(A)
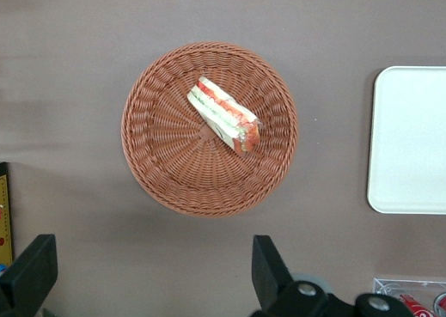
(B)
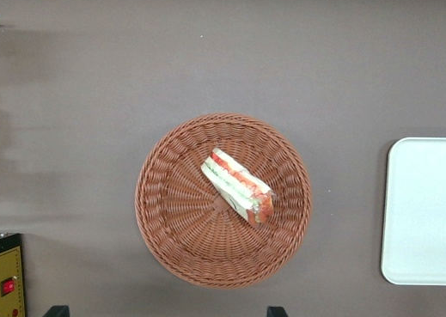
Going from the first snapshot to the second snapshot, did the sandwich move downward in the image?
yes
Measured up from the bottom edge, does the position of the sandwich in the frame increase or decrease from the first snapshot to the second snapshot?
decrease
